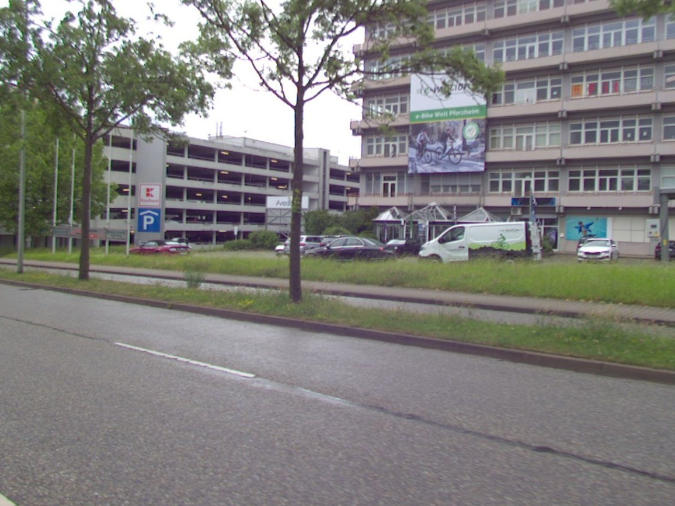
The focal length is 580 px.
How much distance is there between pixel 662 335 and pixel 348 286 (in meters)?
12.9

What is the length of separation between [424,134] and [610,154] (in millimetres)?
17942

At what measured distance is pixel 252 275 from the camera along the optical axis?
23556mm

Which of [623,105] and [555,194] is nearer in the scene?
[623,105]

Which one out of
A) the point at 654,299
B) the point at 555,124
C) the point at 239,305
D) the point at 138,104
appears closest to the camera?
the point at 239,305

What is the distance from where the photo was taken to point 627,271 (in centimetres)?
1788

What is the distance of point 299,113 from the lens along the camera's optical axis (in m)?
11.9

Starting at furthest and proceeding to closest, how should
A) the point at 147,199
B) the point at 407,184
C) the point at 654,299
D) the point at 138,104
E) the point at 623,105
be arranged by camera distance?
the point at 147,199
the point at 407,184
the point at 623,105
the point at 138,104
the point at 654,299

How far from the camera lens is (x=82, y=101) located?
2001 centimetres

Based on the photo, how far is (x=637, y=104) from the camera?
163 ft

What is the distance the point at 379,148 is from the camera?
65.5m

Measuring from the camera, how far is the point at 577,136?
187ft

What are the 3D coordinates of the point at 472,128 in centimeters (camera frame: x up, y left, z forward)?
(1199, -1340, 5763)

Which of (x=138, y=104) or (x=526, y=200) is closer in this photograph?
(x=138, y=104)

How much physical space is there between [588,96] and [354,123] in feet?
80.3

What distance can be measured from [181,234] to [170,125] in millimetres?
57543

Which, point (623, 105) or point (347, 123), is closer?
point (623, 105)

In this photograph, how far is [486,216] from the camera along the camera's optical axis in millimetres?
54572

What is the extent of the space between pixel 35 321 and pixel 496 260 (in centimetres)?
1445

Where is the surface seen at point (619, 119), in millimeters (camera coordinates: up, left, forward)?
(11502, -24947, 51707)

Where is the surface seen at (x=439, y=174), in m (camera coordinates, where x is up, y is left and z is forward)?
(7.87, -10.47, 59.77)

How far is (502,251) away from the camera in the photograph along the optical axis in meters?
22.9

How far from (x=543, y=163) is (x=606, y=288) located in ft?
139
